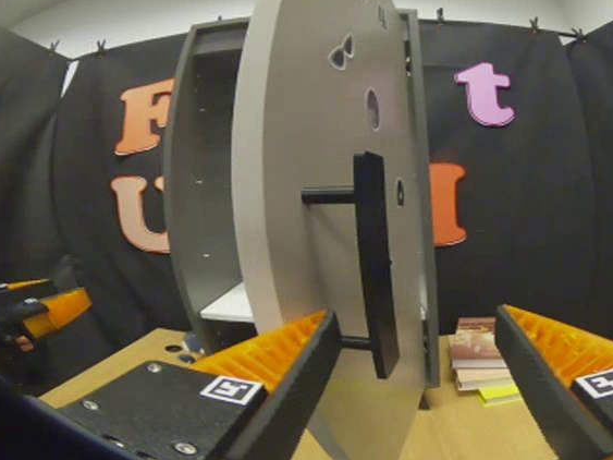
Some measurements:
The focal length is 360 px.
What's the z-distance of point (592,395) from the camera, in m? 0.053
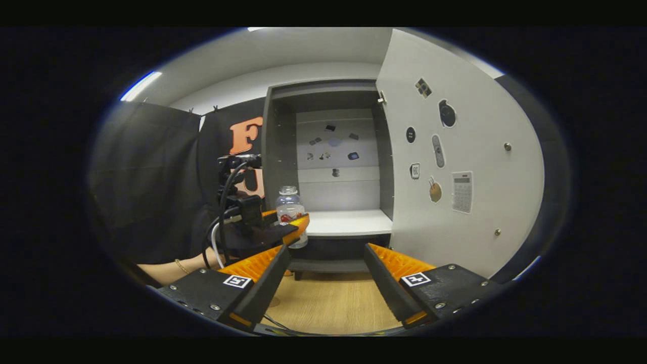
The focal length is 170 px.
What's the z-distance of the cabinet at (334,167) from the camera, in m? 0.788
